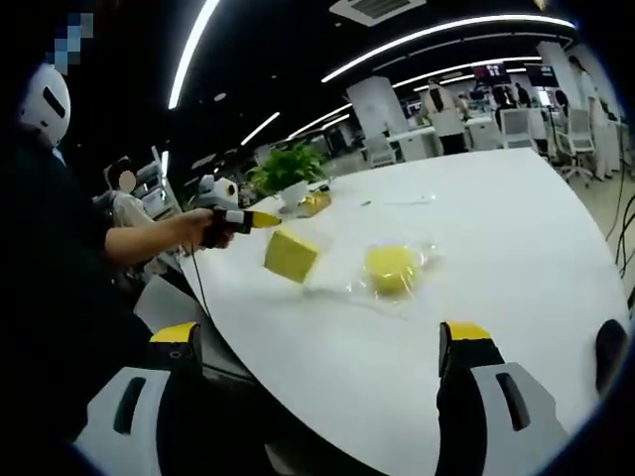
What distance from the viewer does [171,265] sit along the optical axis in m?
1.09

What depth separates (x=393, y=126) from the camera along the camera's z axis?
4626mm

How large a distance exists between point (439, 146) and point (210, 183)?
11.538 ft

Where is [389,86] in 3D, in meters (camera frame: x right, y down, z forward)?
(1.823, -3.857, 4.249)

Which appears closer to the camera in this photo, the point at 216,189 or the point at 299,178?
the point at 216,189

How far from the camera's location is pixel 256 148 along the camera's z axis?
15.999 feet

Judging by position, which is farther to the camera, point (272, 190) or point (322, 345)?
point (272, 190)

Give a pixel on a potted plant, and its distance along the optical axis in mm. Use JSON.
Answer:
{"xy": [287, 168], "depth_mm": 944}

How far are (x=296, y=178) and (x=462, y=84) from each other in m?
5.90

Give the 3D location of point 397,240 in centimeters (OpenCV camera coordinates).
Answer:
(16.9, 1.2, 43.3)

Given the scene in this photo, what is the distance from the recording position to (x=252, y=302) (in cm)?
44.4

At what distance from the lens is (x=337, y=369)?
8.73 inches

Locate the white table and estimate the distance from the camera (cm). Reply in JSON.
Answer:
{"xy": [495, 258], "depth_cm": 24.6}

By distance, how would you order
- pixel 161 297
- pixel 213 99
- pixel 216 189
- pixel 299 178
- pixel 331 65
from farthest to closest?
pixel 331 65 → pixel 213 99 → pixel 299 178 → pixel 161 297 → pixel 216 189

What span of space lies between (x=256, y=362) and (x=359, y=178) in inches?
43.93

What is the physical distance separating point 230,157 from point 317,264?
17.109 feet

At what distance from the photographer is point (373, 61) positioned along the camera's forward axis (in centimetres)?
361.3

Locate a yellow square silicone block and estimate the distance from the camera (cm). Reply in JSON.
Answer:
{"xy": [291, 255], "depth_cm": 35.3}

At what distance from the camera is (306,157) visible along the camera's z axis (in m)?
0.97

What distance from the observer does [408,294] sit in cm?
28.8

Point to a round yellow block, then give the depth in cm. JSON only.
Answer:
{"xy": [389, 268], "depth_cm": 30.3}
